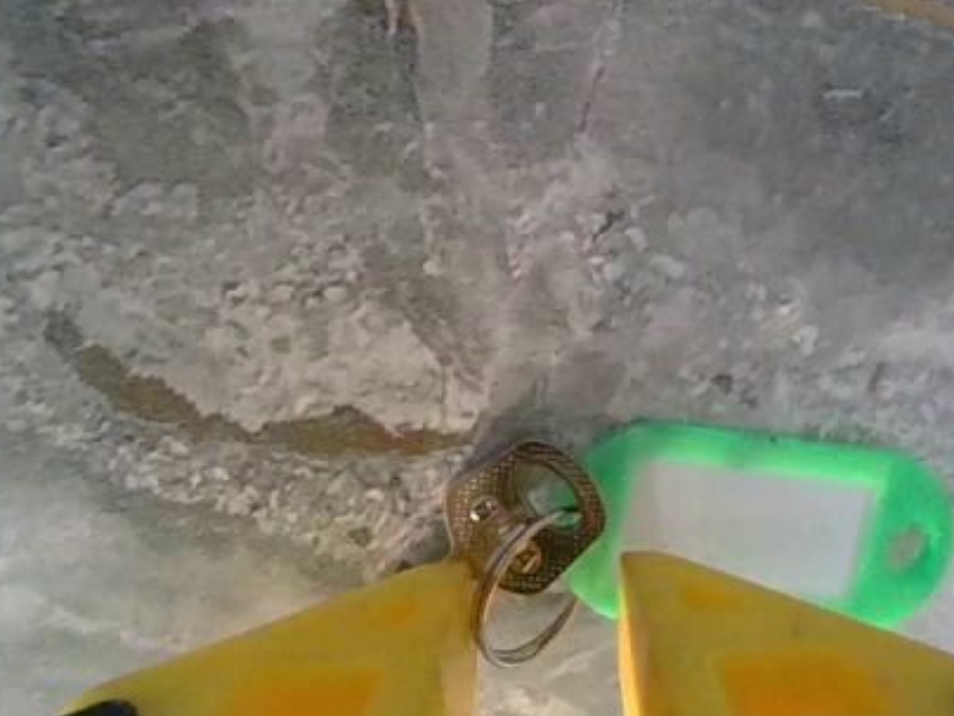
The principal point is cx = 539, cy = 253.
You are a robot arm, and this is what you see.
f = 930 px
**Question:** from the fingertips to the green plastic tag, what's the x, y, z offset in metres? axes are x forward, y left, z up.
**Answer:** (0.010, -0.033, 0.005)

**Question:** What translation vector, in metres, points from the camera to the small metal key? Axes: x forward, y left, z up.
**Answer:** (0.092, 0.002, -0.029)

